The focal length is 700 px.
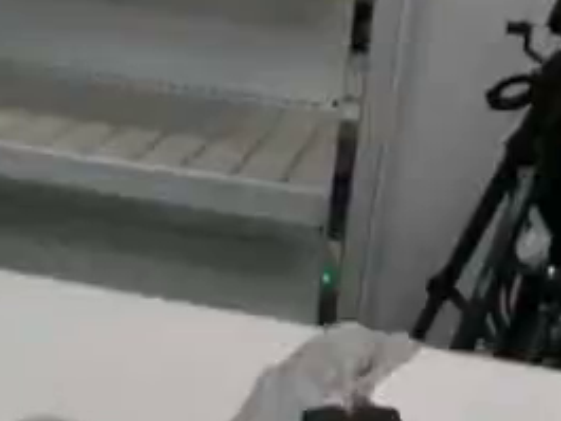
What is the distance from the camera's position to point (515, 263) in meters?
0.796

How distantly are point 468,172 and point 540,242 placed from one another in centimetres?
38.0

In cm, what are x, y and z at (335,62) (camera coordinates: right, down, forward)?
(8.4, -21.9, 106.5)

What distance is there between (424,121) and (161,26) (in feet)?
1.430

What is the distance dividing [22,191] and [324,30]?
56.8 cm

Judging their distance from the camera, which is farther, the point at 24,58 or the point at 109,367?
the point at 24,58

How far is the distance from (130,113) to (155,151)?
16.6 cm

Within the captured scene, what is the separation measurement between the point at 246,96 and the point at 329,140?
22.9 centimetres

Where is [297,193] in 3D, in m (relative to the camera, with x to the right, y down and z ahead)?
(0.019, -0.017, 0.739)

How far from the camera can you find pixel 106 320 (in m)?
0.358

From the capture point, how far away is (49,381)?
30.8cm

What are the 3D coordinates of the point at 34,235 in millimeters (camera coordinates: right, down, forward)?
(-413, 45, 1220)

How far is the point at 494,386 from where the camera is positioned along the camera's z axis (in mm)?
324

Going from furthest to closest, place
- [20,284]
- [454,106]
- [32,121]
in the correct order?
[454,106] → [32,121] → [20,284]

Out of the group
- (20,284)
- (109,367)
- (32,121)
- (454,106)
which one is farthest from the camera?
(454,106)

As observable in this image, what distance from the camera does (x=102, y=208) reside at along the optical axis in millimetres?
1189

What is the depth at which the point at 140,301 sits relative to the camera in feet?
1.230

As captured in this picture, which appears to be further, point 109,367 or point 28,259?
point 28,259

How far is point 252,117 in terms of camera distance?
1.021 metres

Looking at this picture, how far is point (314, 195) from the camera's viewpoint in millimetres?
734

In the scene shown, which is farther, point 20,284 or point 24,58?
point 24,58

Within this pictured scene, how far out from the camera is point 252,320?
36.6 cm

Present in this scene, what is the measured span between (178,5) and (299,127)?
0.287m
